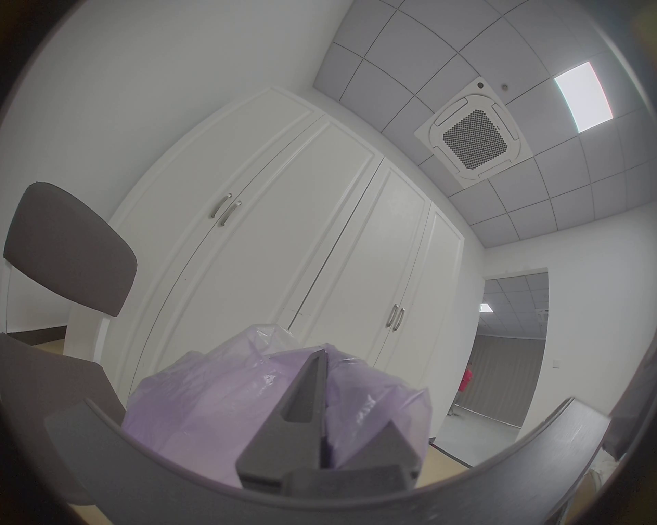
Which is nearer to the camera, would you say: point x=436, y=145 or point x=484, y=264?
Point x=436, y=145.

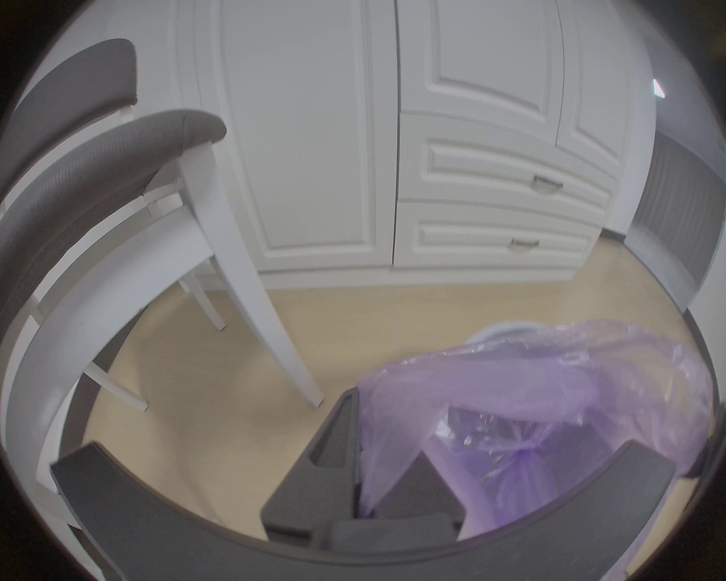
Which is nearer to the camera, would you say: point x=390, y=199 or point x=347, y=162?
Point x=347, y=162.

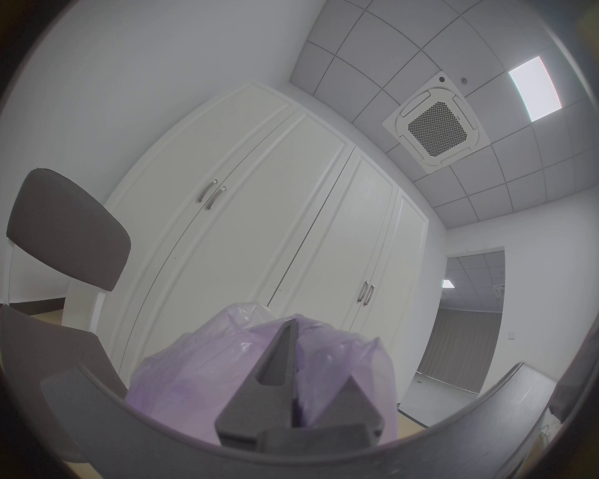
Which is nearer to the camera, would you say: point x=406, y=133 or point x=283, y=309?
Point x=283, y=309.

